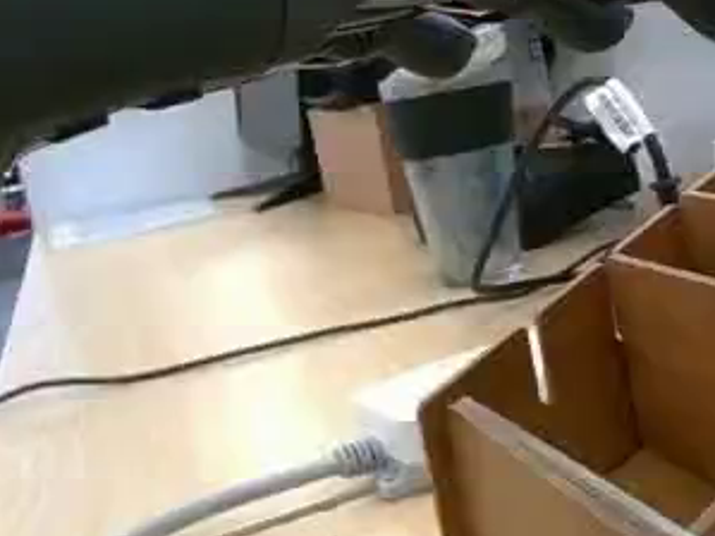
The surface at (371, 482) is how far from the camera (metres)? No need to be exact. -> Looks like 0.39 metres.
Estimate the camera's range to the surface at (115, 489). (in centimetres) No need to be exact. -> The camera is 46 centimetres from the surface at (115, 489).
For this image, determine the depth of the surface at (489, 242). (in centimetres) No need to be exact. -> Looks like 67 centimetres.
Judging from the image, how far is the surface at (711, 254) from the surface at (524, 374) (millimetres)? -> roughly 55 millimetres
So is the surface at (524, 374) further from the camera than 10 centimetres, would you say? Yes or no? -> Yes
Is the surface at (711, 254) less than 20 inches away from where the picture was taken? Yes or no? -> Yes
